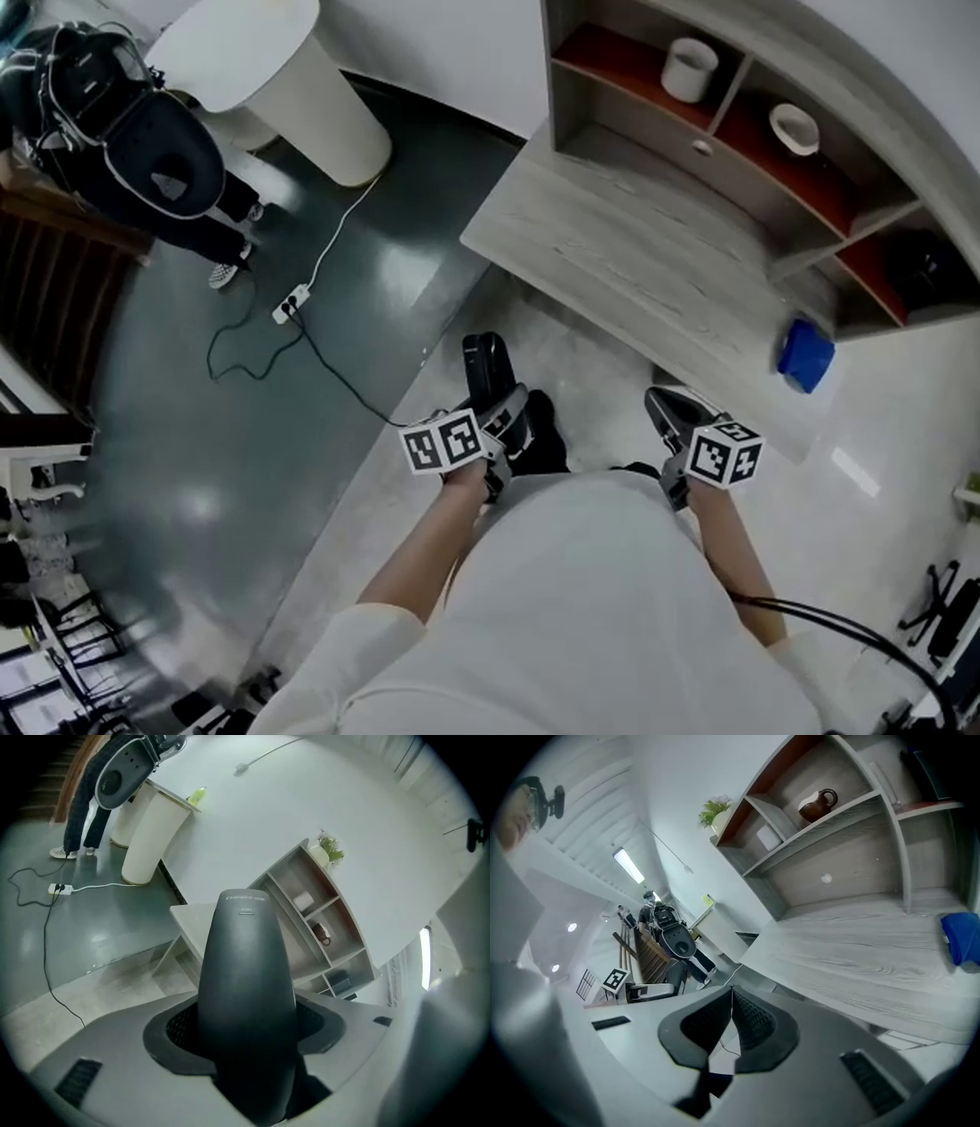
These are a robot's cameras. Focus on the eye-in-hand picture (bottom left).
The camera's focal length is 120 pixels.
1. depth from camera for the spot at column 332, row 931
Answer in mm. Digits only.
599
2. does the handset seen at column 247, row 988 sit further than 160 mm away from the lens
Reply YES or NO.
NO.
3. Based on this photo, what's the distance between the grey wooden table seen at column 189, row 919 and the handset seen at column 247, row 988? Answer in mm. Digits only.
436
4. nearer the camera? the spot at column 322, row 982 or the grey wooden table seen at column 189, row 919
grey wooden table seen at column 189, row 919
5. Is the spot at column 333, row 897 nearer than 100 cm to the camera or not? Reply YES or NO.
YES.
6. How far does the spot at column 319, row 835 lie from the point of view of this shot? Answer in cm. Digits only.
40.9
